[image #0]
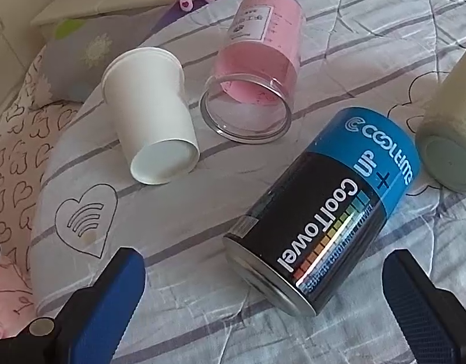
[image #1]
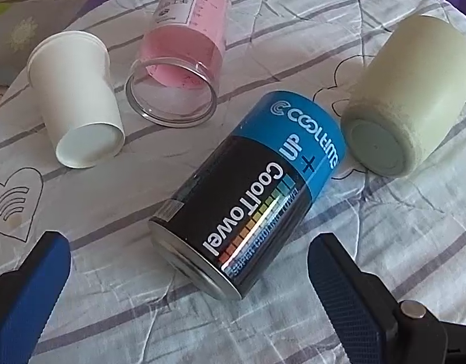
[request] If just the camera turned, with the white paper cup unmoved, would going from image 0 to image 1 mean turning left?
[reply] no
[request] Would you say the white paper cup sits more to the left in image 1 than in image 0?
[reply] yes
